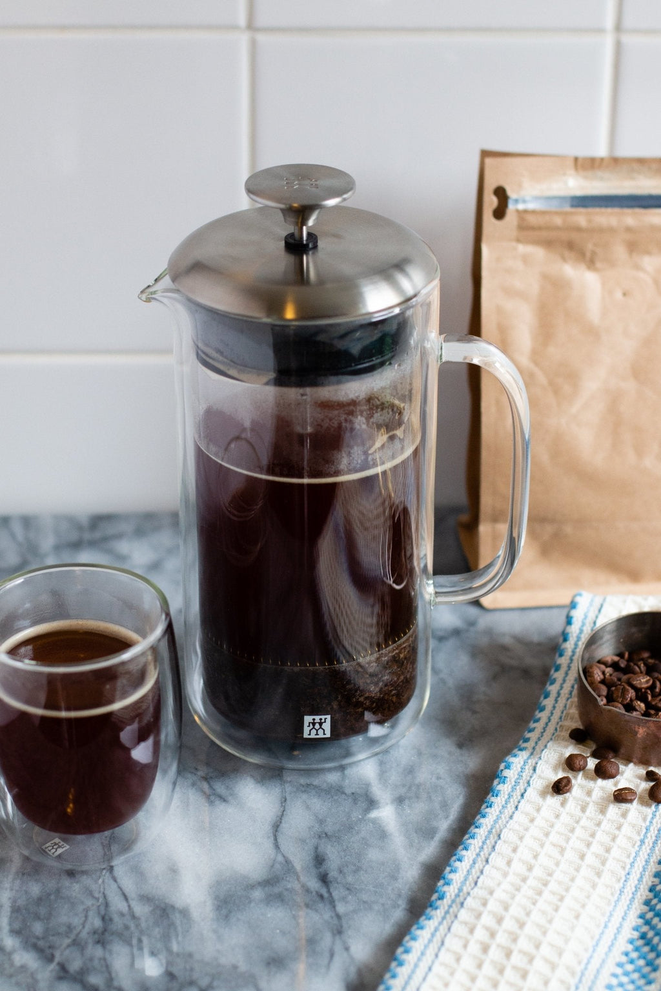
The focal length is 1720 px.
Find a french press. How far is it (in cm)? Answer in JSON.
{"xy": [313, 471], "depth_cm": 62.7}
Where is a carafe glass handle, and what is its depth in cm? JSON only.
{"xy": [518, 471], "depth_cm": 70.2}
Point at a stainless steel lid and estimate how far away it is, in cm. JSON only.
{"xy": [303, 256], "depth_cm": 61.4}
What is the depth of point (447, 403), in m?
0.84
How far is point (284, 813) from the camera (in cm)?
66.6
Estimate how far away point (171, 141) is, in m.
0.76
